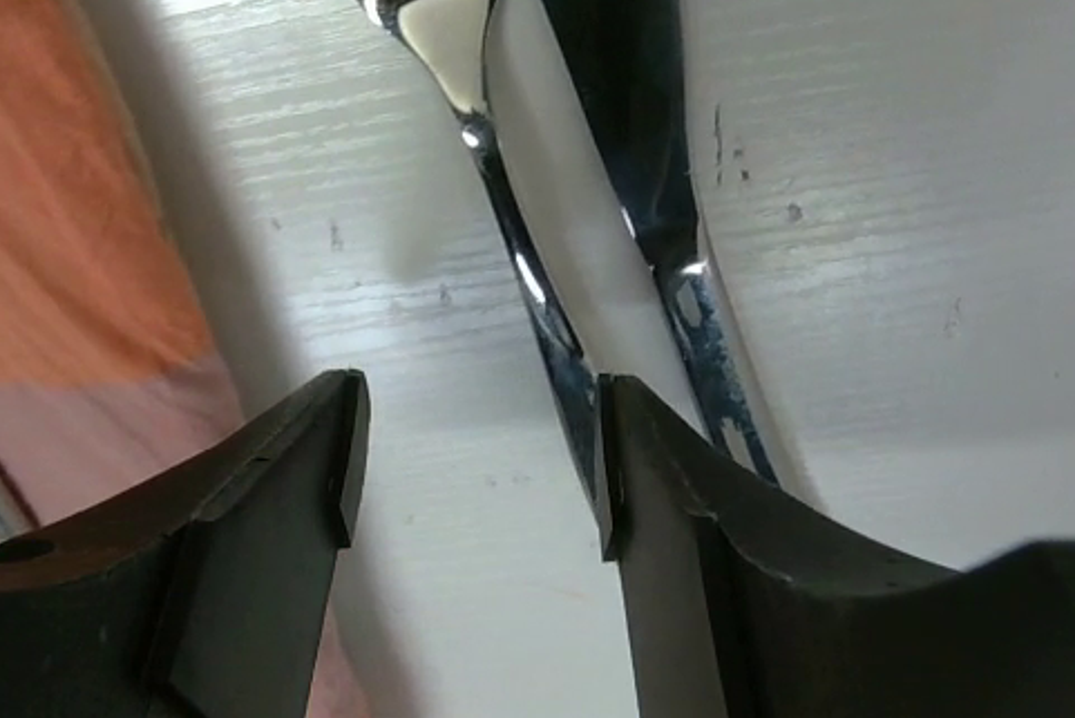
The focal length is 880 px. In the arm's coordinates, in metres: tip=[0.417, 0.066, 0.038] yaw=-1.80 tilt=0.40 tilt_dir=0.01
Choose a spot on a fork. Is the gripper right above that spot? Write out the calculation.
Fork: at (427, 1)
Going straight down, the gripper lands at: (492, 332)
Error right in the image ≈ -0.009 m
Error up in the image ≈ 0.061 m
Image right, in the arm's axes = (cos(yaw), sin(yaw)) = (cos(-1.80), sin(-1.80)) = (-0.227, -0.974)
Image up, in the arm's axes = (-sin(yaw), cos(yaw)) = (0.974, -0.227)
Move = error right × image right + error up × image up = -0.009 × (-0.227, -0.974) + 0.061 × (0.974, -0.227) = (0.061, -0.005) m
New position = tip + move = (0.417, 0.066) + (0.061, -0.005) = (0.478, 0.061) m
Length of the move = √(0.061² + (-0.005)²) = 0.061 m
Lined up (within 0.02 m)? 0.061 ≥ 0.02, so no
